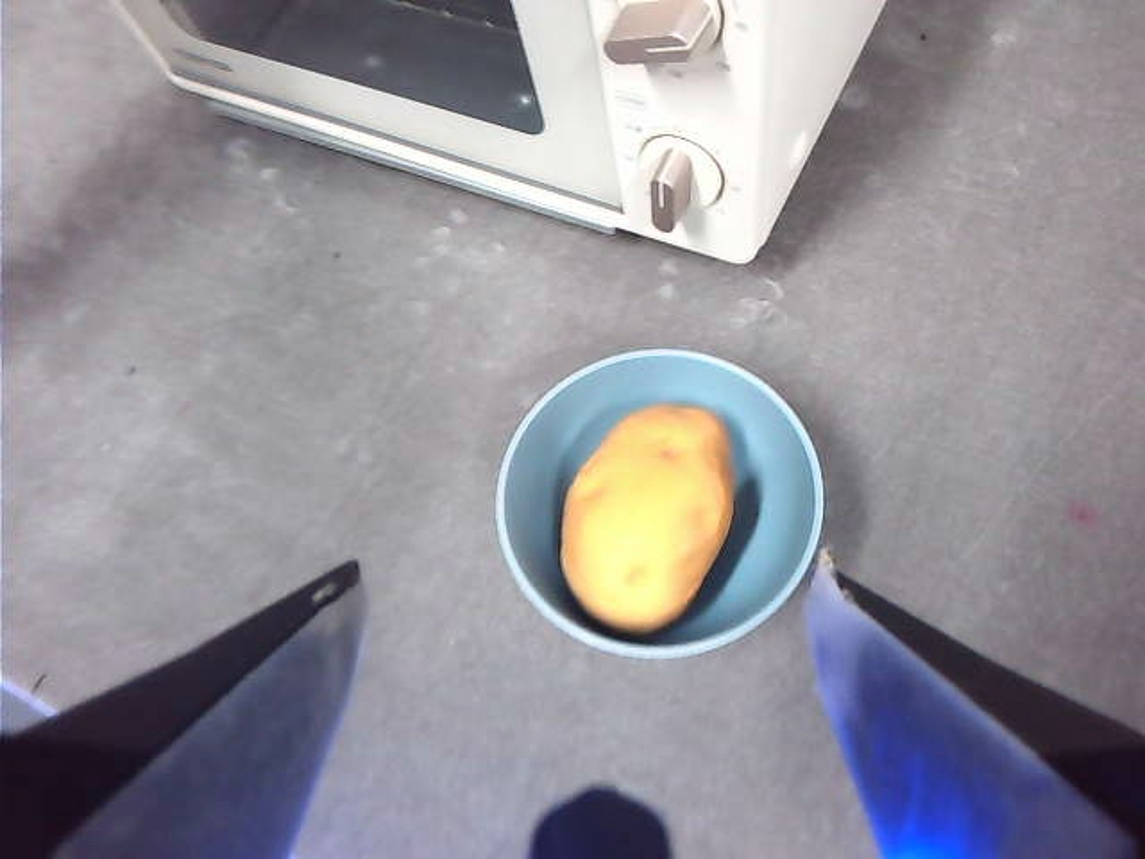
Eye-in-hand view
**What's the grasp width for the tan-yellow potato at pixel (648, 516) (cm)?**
Something like 6cm.

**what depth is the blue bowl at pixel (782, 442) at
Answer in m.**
About 0.32m from the camera.

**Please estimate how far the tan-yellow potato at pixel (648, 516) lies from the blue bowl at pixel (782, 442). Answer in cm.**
6cm

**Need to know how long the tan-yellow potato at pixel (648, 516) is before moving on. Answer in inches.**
Estimated 4in.

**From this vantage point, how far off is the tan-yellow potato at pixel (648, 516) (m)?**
It's roughly 0.29m from the lens.

